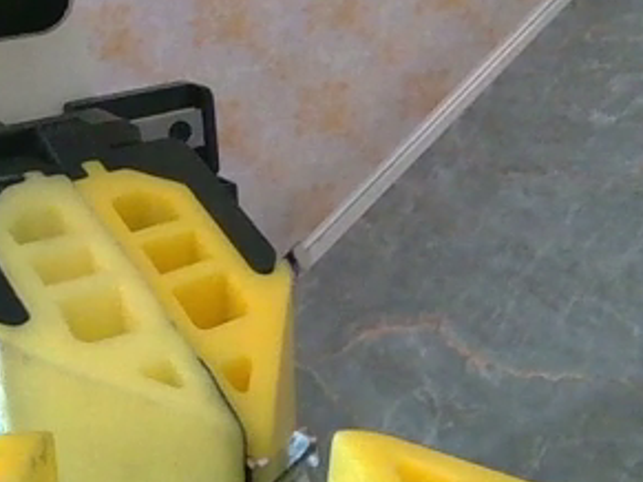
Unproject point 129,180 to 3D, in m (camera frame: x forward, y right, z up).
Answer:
(0.153, -0.035, 0.011)

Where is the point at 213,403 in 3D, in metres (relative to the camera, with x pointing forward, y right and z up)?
(0.116, -0.014, -0.021)

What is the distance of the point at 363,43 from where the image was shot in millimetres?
721

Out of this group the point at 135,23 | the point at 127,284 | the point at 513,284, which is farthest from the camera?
the point at 135,23

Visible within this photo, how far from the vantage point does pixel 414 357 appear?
561 millimetres

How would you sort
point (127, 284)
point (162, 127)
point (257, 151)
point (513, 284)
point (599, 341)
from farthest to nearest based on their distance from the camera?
point (257, 151), point (513, 284), point (599, 341), point (162, 127), point (127, 284)

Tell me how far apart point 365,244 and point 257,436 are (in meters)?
0.539

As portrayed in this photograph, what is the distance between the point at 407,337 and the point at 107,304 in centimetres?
45.7

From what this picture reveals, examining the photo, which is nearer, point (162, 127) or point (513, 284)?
point (162, 127)

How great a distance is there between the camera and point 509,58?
2.177 ft

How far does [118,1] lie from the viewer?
0.638 metres

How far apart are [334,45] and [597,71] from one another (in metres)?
0.216

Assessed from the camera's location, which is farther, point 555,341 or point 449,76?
point 449,76

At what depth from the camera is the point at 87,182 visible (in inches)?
5.91

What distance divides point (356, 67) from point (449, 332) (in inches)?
10.66

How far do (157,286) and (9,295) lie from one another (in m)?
0.022

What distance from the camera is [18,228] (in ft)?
0.451

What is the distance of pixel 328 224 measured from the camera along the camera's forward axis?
28.91 inches

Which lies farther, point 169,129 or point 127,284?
point 169,129

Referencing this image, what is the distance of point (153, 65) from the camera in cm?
67.2

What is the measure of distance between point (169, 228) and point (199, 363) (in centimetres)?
3.2

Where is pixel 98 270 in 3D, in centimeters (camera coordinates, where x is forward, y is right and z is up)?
(13.4, -3.5, -0.5)

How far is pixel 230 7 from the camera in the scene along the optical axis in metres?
0.670
